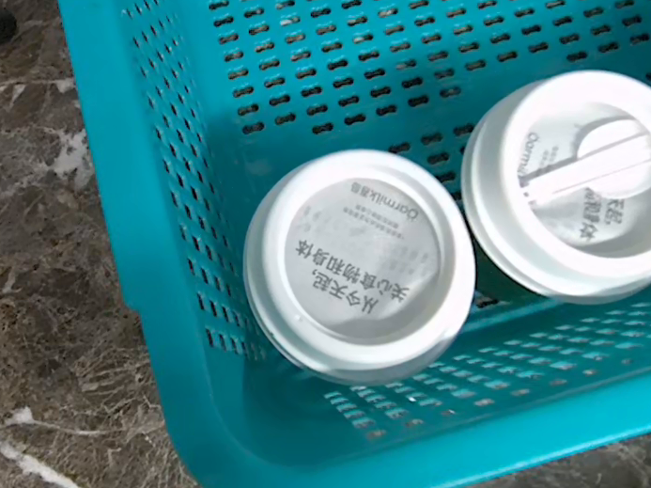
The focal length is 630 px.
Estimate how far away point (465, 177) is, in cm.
20.9
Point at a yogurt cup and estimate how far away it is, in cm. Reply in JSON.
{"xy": [358, 254], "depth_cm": 20.4}
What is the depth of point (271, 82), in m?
0.296
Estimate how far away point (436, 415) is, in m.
0.176
